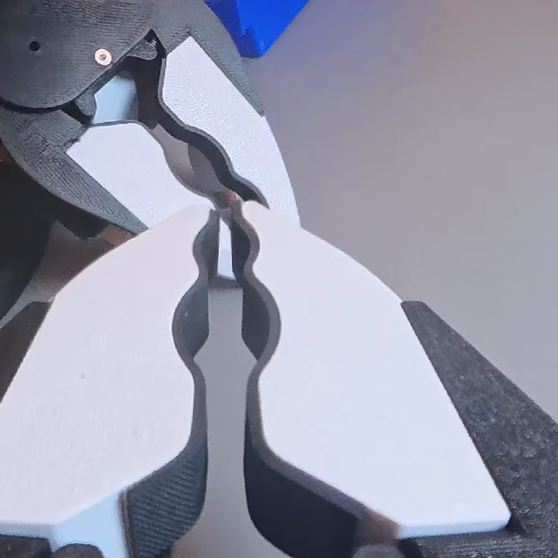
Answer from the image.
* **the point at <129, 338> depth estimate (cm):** 9
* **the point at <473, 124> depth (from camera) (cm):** 27
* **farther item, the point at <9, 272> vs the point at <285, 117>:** point at <285, 117>
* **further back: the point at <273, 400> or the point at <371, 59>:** point at <371, 59>
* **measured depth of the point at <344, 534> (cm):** 7
